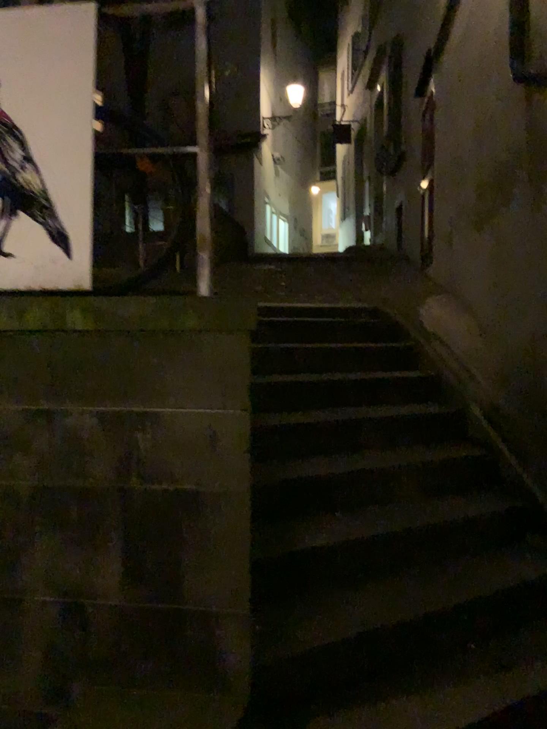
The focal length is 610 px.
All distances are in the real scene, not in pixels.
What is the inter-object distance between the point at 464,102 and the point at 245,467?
385 cm

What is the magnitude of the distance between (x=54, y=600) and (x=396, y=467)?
1823mm

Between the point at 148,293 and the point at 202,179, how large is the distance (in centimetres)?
41

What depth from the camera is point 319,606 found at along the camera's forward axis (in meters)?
2.21

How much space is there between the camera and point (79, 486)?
1841 mm

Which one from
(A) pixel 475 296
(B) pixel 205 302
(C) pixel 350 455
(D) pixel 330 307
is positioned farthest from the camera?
(D) pixel 330 307

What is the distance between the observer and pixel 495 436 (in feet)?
11.3

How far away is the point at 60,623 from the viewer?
6.14ft

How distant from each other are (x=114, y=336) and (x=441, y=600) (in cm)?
157

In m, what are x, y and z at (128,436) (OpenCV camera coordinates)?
(-0.43, 0.24, 1.81)

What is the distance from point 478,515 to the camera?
2.87 meters

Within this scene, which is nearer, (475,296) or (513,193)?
(513,193)

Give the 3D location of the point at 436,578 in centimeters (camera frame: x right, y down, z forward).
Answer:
(67, 91, 248)

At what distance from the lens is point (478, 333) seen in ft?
13.2

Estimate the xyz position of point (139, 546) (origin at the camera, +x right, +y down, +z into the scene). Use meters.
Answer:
(-0.40, 0.57, 1.82)

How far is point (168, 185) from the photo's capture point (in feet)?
6.79

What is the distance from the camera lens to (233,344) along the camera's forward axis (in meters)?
1.76

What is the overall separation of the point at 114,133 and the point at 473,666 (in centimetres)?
222

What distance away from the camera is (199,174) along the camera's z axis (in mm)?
1882

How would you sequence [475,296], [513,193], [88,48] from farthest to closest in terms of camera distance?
1. [475,296]
2. [513,193]
3. [88,48]

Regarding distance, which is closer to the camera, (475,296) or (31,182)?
(31,182)

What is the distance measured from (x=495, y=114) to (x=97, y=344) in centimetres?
298

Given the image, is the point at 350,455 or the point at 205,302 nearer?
the point at 205,302
